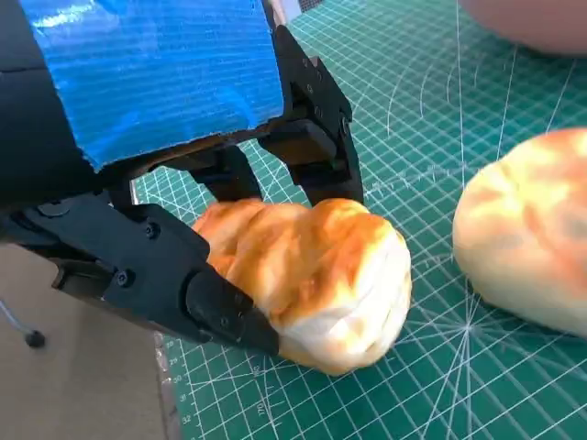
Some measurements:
### If I drew a straight line from the mat at (421, 119) to the roll at (306, 275), how long would it be (centimetres)?
Around 15.2 cm, point to point.

### Of the roll at (306, 275) and the mat at (421, 119), which is a longer way from the camera?
The mat is deeper.

### camera to pixel (369, 423) longer than camera to pixel (501, 108)? (Y/N)
N

### Distance, pixel (501, 108) to pixel (433, 371) (centimetres)?
Estimated: 16.0 cm.

### Would you say pixel (404, 218) or pixel (433, 371) is farther from the camera?
It's pixel (404, 218).

### Can you tell how far pixel (220, 223) is from the camera (centimetres)?
14.6 cm.

